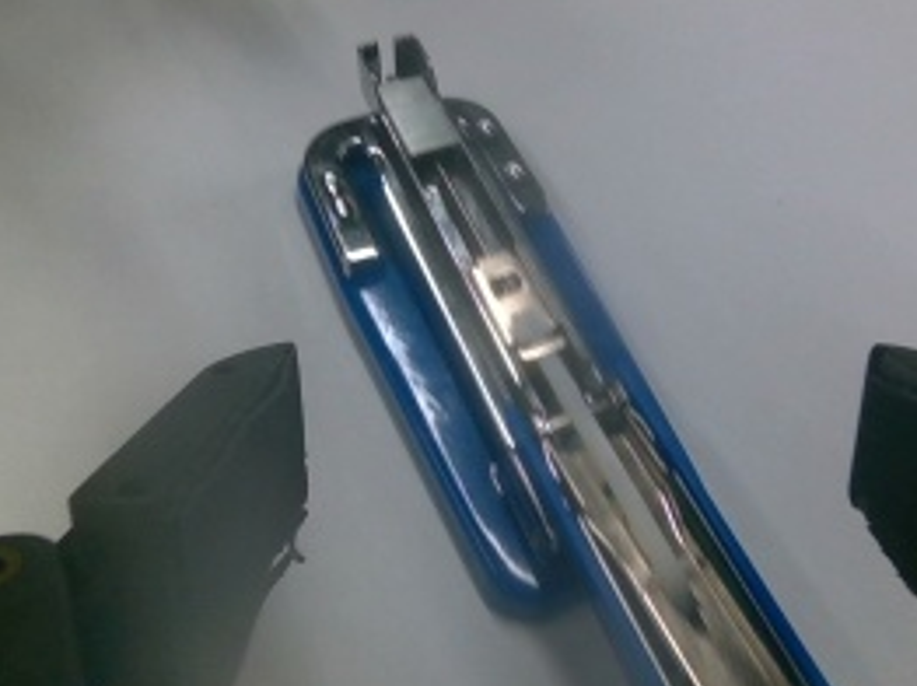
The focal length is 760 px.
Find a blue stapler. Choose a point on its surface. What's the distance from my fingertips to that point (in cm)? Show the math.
Where the fingertips would meet: pixel (569, 397), depth ≈ 11.2 cm
Blue stapler: pixel (575, 505), depth ≈ 12.9 cm
Ahead = object depth - fingertip depth = 12.9 - 11.2 = 1.7 cm
Right of the fingertips ≈ 0.2 cm
Down from the fingertips ≈ 2.0 cm
Straight-line distance = √(ahead² + right² + down²) = √(1.7² + 0.2² + 2.0²) = 2.6 cm
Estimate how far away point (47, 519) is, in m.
0.154
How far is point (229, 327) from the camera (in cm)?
18.2
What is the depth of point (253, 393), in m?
0.083
